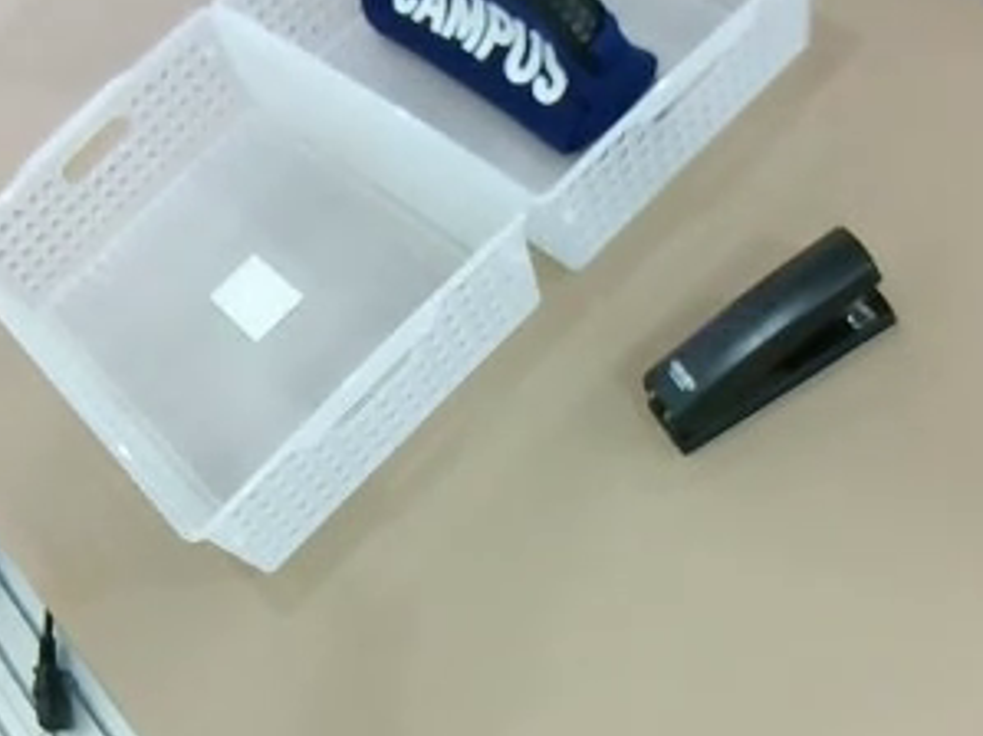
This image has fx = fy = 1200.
length (the stapler):
0.116 metres.
sensor-to-stapler distance:
0.497 metres.
